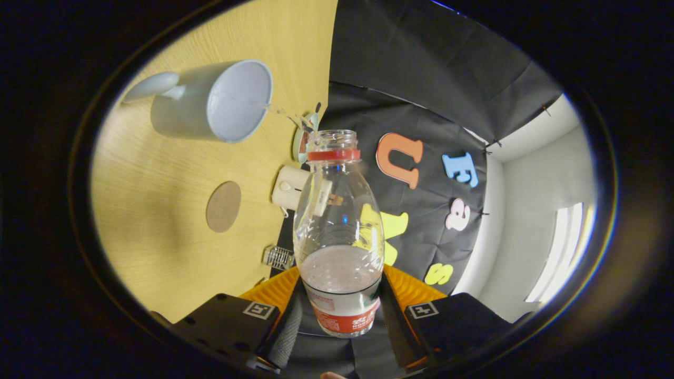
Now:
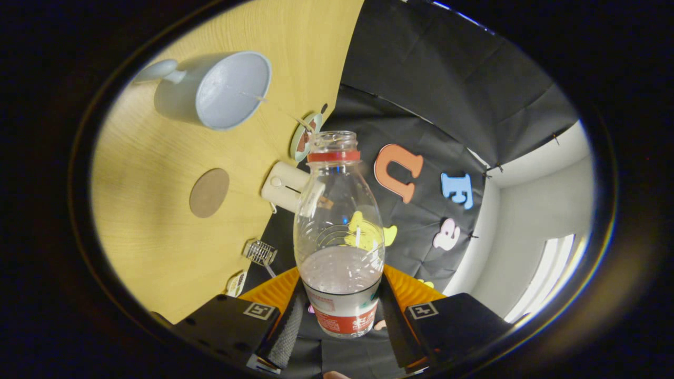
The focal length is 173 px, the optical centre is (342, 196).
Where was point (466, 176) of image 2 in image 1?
[467, 154]
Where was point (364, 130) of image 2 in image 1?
[361, 123]
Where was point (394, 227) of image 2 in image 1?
[404, 214]
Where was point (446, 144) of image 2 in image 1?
[442, 126]
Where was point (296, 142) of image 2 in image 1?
[297, 144]
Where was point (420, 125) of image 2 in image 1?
[414, 111]
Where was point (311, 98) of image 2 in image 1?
[304, 98]
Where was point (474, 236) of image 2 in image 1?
[484, 213]
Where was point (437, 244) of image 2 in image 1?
[449, 225]
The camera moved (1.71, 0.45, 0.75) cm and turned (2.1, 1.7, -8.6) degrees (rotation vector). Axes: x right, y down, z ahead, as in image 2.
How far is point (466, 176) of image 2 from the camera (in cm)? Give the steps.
Match in image 1: (467, 154)
Lens distortion: too large to triangulate
Depth ≈ 113.7 cm
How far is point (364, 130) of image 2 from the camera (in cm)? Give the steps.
Match in image 1: (361, 123)
Lens distortion: too large to triangulate
Depth ≈ 91.5 cm
